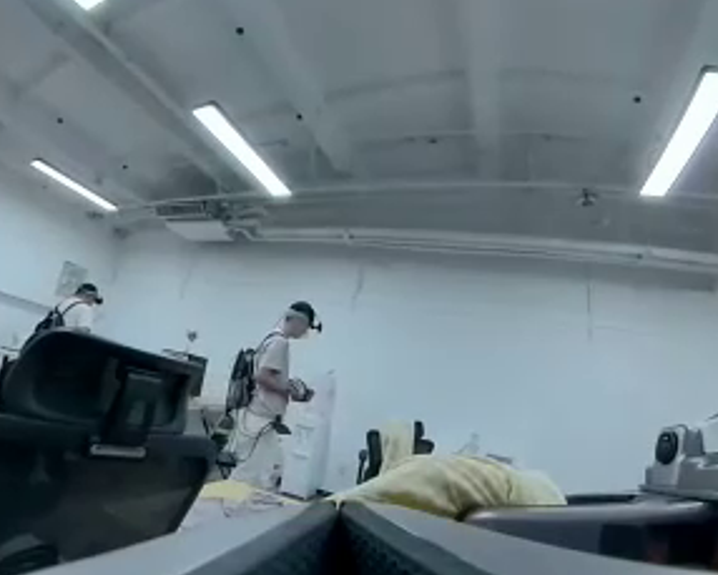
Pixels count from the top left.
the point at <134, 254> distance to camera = 5.92 m.
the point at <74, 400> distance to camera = 0.52 m.
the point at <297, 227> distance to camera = 4.46 m.
